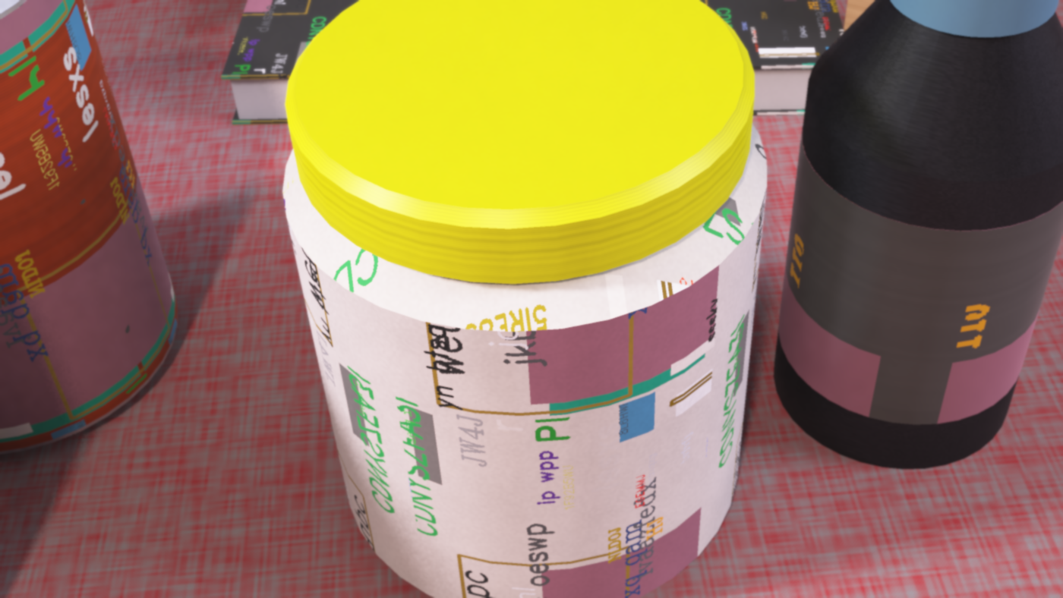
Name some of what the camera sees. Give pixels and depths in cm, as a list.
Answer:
- jar [530, 282]: 20.4 cm

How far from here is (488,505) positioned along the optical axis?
0.237m

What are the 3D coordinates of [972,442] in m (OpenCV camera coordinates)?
(0.096, 0.031, 0.290)

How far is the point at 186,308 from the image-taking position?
0.339 m

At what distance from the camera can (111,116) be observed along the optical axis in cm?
28.4

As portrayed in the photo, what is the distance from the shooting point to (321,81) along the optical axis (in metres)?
0.222

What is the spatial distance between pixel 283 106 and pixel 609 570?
0.198 m

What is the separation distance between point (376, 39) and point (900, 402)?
0.132 meters

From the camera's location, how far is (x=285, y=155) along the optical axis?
1.260 feet

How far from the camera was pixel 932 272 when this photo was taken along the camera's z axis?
0.826ft

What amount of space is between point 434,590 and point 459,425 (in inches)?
2.15

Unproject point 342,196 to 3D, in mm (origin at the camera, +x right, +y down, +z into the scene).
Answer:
(-29, -16, 206)

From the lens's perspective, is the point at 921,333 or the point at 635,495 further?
the point at 921,333

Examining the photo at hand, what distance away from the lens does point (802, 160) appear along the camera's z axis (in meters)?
0.266

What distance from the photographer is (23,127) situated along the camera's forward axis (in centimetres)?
25.6

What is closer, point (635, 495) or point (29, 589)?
point (635, 495)

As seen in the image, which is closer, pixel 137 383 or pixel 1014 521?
pixel 1014 521
